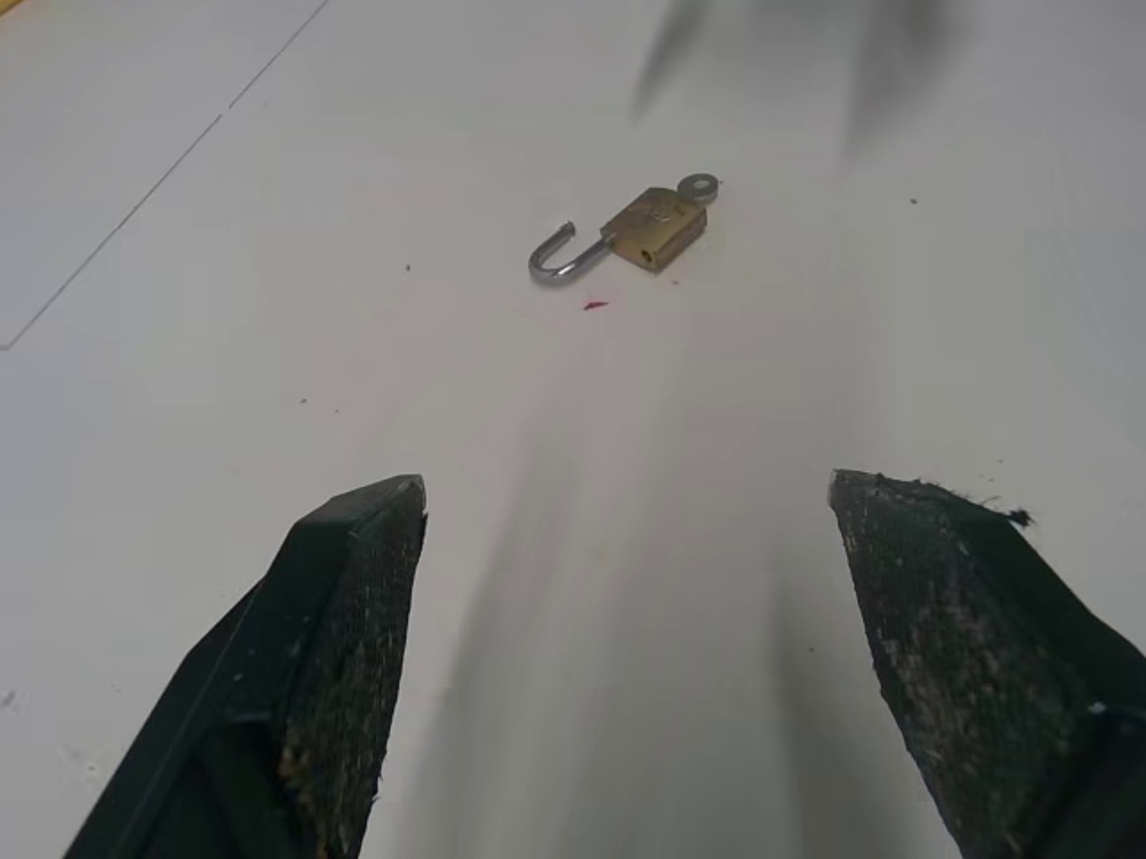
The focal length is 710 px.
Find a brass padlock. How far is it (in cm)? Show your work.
Position in the image: (663, 222)
Opposite edges: (535, 279), (704, 209)
Apparent size = √((704 - 535)² + (279 - 209)²) = 183 px
Actual size ≈ 5.4 cm
Distance from the camera = focal length × actual size / apparent size = 710 × 5.4 / 183 = 21.0 cm
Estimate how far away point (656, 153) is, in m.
0.236
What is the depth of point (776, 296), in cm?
19.3
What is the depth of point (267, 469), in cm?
20.1
